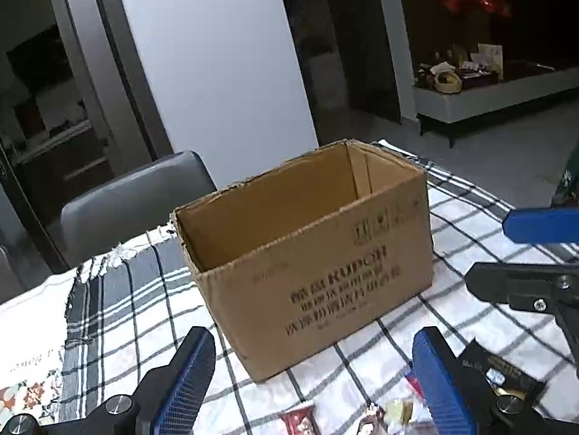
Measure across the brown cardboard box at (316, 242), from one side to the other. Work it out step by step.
Real size: about 20.6 cm
Opposite edges: (281, 165), (357, 329)
Size in pixels = sqrt((357 - 281)^2 + (329 - 165)^2) = 181 px
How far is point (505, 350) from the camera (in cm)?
32.4
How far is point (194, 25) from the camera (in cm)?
117.3
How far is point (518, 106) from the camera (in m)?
2.607
